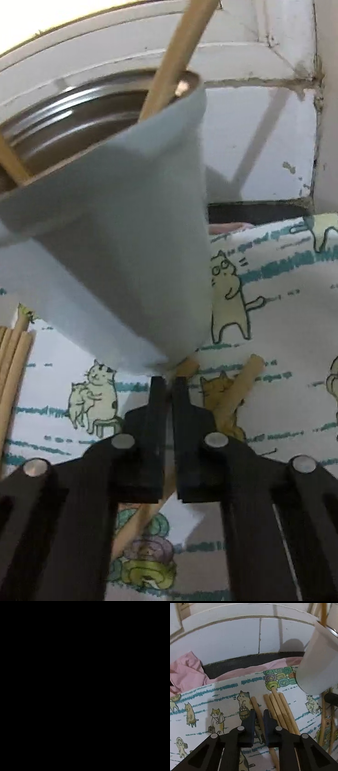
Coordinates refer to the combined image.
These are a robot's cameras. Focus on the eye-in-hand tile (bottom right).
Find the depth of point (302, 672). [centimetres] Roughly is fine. 13 centimetres
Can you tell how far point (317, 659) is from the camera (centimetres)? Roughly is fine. 9 centimetres
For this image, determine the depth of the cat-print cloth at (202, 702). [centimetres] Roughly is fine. 12 centimetres
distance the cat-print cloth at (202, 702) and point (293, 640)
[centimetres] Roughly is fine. 24 centimetres
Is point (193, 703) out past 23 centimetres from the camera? no
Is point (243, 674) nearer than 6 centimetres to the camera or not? no
